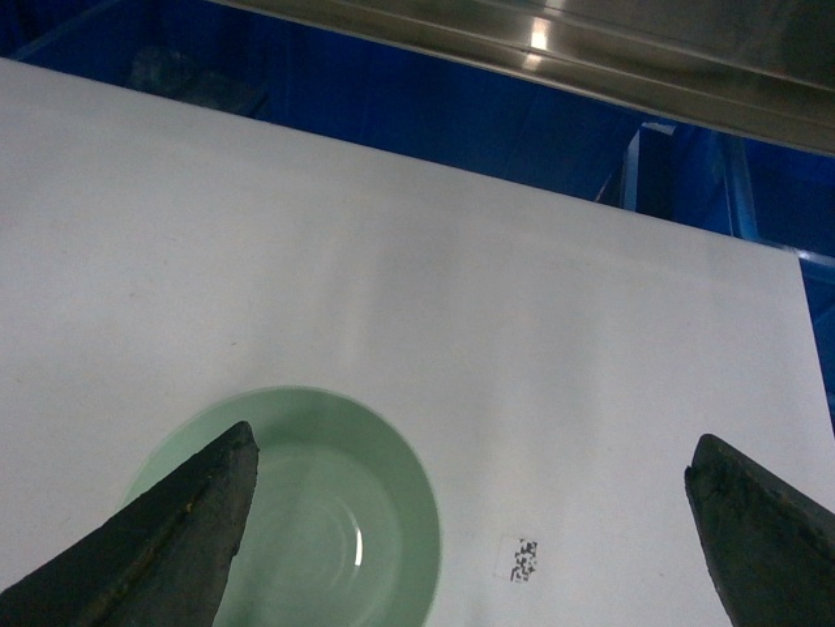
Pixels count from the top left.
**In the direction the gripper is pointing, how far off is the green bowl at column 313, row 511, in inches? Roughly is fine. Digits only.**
3

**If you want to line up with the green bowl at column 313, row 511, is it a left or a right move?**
left

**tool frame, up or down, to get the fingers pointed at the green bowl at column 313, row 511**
down

